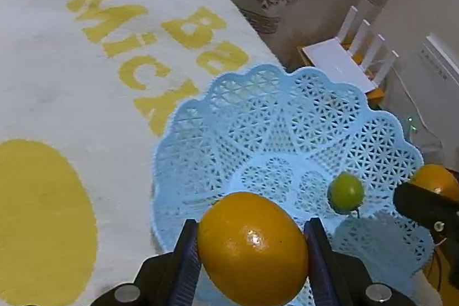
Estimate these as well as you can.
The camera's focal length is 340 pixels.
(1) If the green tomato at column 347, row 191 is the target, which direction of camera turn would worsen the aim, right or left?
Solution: left
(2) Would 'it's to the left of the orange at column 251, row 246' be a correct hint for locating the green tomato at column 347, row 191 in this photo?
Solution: no
